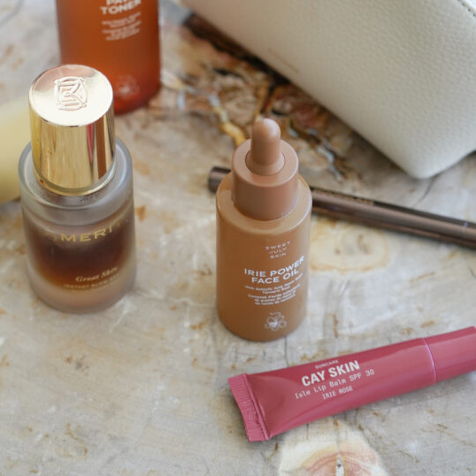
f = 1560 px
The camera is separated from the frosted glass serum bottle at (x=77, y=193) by 54.8 centimeters.
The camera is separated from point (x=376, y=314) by 58.7 centimeters.
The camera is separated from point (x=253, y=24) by 65.2 centimeters.
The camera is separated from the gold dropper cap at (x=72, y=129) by 52.8 centimeters.
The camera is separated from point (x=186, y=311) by 59.2 centimeters.
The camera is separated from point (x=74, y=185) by 54.5 centimeters.
